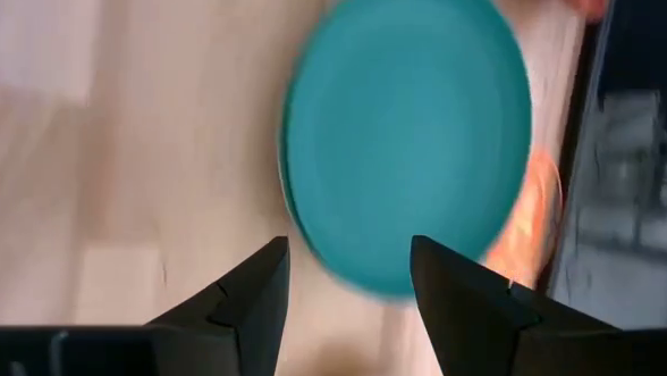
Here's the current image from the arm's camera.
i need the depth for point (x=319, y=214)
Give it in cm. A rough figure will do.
26 centimetres
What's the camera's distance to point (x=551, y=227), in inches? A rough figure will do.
20 inches
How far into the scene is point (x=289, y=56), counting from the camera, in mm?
262 millimetres
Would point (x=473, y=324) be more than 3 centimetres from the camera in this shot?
yes
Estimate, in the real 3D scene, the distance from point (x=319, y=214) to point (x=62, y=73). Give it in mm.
173 millimetres
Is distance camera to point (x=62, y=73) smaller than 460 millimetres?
yes
